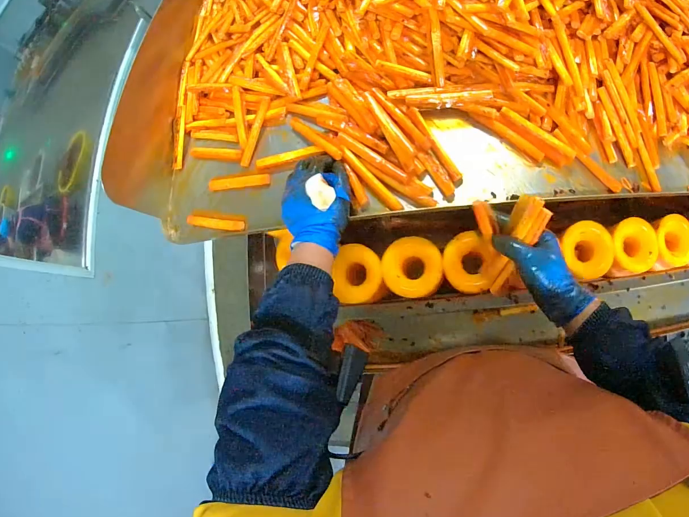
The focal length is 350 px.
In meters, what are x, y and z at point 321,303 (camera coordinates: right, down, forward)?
(-0.025, 0.048, 0.375)

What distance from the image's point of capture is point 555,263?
35.4 cm

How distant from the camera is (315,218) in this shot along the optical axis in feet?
1.46

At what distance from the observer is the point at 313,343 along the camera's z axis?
13.30 inches

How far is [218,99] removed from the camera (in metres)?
0.59

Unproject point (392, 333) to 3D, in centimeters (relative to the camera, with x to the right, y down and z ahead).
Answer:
(9.2, 14.6, 67.5)

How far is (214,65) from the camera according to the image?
59.6 cm

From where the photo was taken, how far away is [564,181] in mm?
409

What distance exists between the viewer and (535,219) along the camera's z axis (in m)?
0.36

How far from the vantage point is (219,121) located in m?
0.59

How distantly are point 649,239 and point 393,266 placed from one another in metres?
0.40

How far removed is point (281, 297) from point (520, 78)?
1.441ft

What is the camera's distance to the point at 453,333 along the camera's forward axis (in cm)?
64.4

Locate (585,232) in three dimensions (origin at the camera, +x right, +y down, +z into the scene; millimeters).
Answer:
(341, -37, 417)
